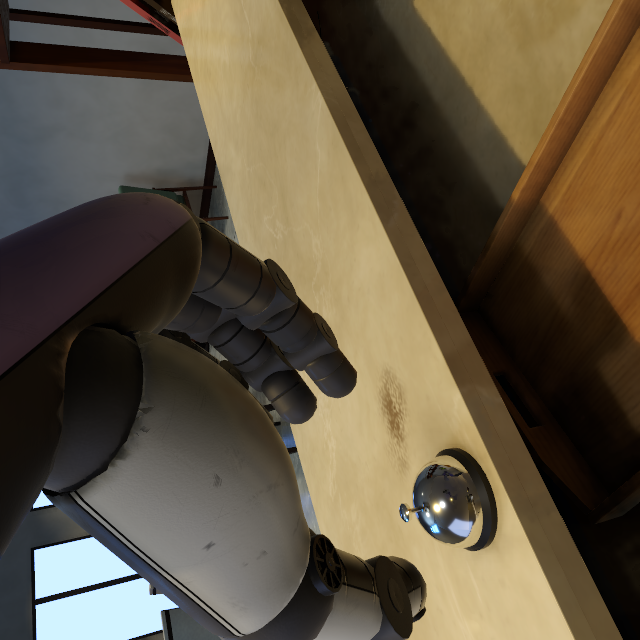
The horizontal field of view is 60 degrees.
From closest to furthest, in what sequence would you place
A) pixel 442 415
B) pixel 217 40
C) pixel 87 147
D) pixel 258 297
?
pixel 258 297 → pixel 442 415 → pixel 217 40 → pixel 87 147

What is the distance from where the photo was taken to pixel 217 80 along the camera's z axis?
1.14 metres

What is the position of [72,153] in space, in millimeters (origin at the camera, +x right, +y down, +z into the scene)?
(-2294, -1543, 5114)

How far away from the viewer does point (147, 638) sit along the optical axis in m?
7.00

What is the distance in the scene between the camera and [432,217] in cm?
84.9

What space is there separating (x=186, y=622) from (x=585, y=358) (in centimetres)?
551.1

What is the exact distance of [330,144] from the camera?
25.95 inches

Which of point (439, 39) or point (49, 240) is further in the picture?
point (439, 39)

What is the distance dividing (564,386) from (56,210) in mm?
5910

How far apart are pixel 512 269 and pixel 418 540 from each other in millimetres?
344

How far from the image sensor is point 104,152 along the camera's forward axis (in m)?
5.20

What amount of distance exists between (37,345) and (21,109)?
543.4 cm

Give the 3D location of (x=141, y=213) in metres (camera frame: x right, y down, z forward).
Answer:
(-0.057, -0.034, 0.175)

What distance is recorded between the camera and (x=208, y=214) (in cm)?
624.9

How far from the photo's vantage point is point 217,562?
0.443ft

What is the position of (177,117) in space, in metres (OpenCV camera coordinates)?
(-1.322, -1.878, 5.117)

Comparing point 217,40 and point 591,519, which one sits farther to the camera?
point 217,40

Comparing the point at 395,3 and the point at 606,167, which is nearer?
the point at 606,167

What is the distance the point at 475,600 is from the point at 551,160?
445 mm

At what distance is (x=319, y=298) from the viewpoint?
73.5cm

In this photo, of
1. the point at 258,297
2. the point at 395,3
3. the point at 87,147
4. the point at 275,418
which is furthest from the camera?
the point at 87,147

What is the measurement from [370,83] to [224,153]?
335 millimetres

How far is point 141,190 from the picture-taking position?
5391 millimetres
